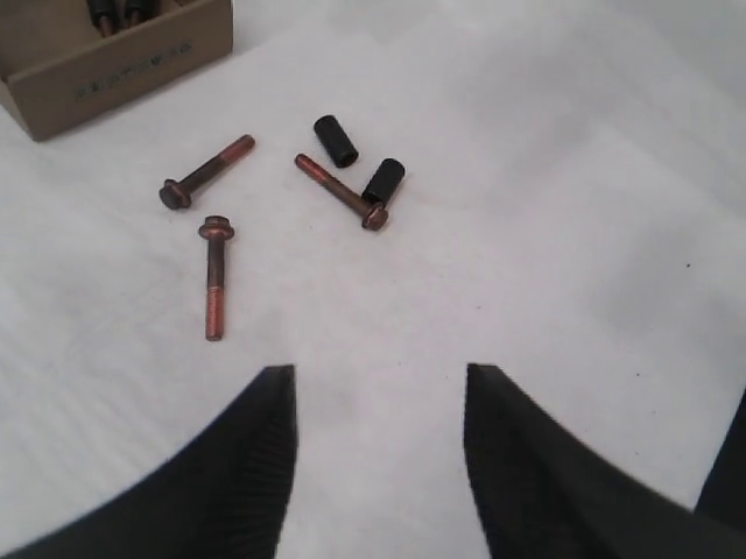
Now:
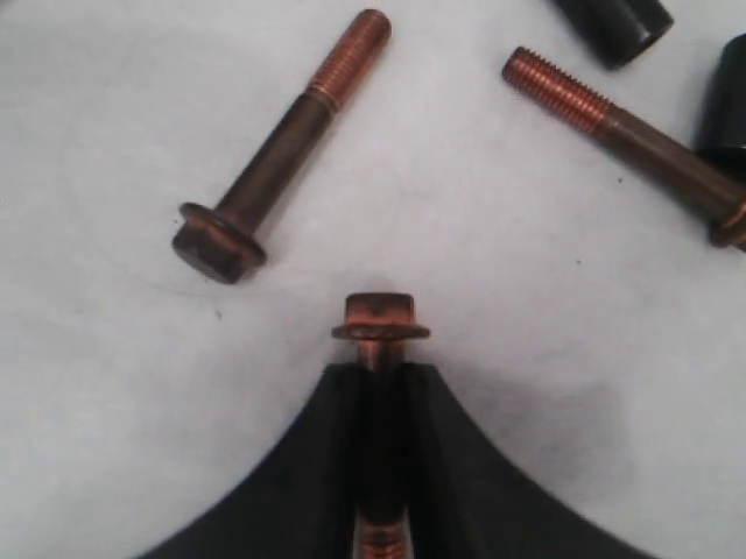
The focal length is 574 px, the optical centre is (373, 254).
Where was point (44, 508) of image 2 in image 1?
[96, 269]
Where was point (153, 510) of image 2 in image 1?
[133, 276]
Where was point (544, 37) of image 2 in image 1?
[316, 154]
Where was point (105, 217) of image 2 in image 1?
[138, 186]
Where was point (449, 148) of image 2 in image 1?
[269, 183]
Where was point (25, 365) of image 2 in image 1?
[99, 226]
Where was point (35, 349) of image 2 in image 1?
[104, 222]
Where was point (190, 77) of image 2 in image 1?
[178, 148]
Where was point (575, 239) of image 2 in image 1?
[311, 219]
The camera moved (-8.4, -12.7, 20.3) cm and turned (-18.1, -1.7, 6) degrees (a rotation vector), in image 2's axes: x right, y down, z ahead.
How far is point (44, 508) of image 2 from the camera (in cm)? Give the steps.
Same point in image 1: (96, 269)
Lens distortion: small
With the camera's turn undone = (96, 269) rotated by (18.1, 1.7, -6) degrees = (101, 114)
Parallax in y = 114 - 508 = -394 px
Pixels from centre = 114 - 254 = -140 px
Depth = (focal length * move down - pixels from centre * move ahead) / parallax = (574 * (-12.7) - (-140) * 20.3) / (-394) = (-7289.8 - (-2842)) / (-394) = -4447.8 / (-394) = 11.3 cm
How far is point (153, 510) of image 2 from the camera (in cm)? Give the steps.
Same point in image 1: (133, 276)
Lens distortion: small
With the camera's turn undone = (133, 276) rotated by (18.1, 1.7, -6) degrees = (140, 117)
Parallax in y = 117 - 510 = -393 px
Pixels from centre = 117 - 254 = -137 px
Depth = (focal length * move down - pixels from centre * move ahead) / parallax = (574 * (-12.7) - (-137) * 20.3) / (-393) = (-7289.8 - (-2781.1)) / (-393) = -4508.7 / (-393) = 11.5 cm
